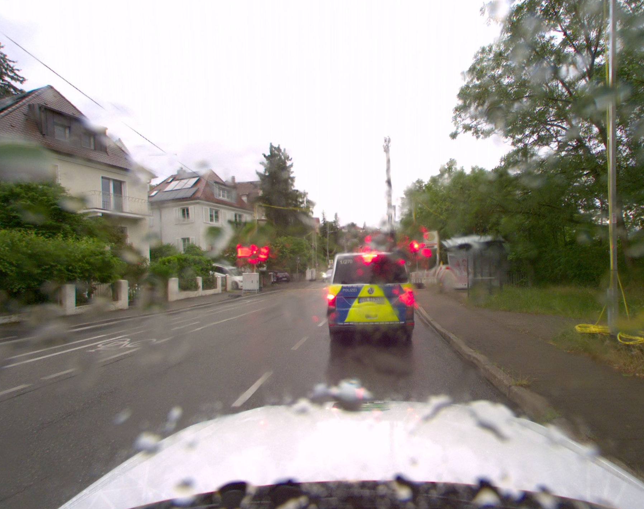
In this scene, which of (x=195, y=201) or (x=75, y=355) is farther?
(x=195, y=201)

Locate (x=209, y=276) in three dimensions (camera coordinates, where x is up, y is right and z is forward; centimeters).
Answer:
(-140, -693, 2272)

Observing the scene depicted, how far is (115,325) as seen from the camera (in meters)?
10.6

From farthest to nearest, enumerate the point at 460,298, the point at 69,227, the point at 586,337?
the point at 69,227 > the point at 460,298 > the point at 586,337

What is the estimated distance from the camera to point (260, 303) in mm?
16481

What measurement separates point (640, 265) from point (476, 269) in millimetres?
6952

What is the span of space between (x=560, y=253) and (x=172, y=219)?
3448 centimetres

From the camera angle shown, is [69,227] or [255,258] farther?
[255,258]

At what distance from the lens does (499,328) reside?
24.9ft

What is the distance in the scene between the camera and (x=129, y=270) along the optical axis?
22307 millimetres

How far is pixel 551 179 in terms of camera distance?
35.3 feet

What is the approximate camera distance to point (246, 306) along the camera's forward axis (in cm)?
1539

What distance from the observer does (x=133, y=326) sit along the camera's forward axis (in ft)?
33.9

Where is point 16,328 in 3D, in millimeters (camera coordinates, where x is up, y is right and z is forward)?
(-2001, -8170, 10210)

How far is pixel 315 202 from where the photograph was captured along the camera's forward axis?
217ft

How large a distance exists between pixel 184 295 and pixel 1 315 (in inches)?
347

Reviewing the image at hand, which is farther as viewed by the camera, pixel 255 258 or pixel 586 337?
pixel 255 258

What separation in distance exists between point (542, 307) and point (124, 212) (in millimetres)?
23648

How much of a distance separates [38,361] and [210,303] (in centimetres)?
1087

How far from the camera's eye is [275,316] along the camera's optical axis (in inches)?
479

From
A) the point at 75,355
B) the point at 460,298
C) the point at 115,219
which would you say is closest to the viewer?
the point at 75,355

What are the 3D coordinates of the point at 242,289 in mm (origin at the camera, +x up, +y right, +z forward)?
(-2316, -5059, 23453)

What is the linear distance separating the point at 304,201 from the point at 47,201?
49681 mm
